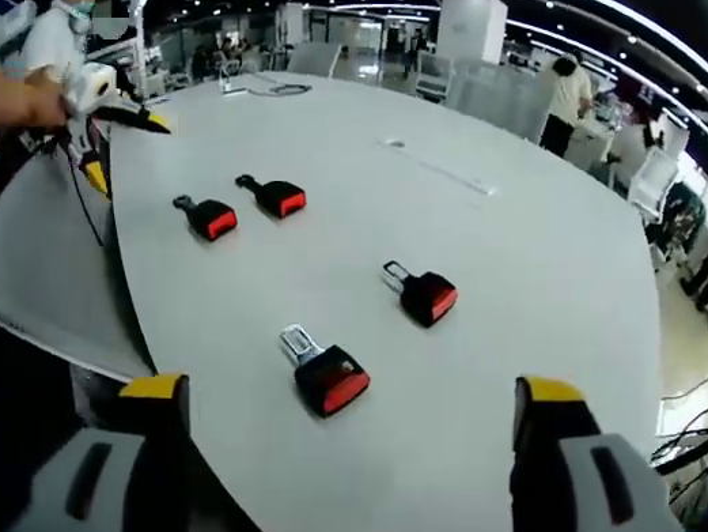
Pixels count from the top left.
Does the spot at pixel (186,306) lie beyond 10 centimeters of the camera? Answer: yes
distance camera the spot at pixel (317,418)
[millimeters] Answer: roughly 214 millimeters
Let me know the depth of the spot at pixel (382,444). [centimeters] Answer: roughly 20.2 centimeters
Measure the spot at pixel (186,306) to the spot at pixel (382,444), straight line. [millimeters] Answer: roughly 238 millimeters
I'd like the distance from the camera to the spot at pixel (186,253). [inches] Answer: roughly 12.9 inches
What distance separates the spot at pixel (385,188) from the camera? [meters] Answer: roughly 0.479 meters
